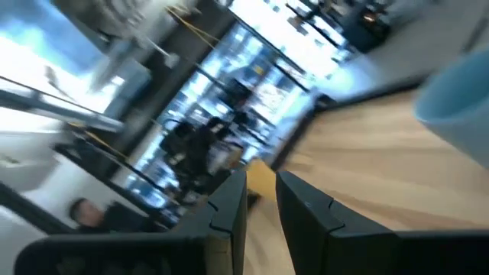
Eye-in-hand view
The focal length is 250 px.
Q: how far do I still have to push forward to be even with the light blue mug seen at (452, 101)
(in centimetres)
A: The light blue mug seen at (452, 101) is 15.9 centimetres ahead.
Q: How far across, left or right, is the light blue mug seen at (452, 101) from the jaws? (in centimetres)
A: It's 20.8 centimetres to the right.
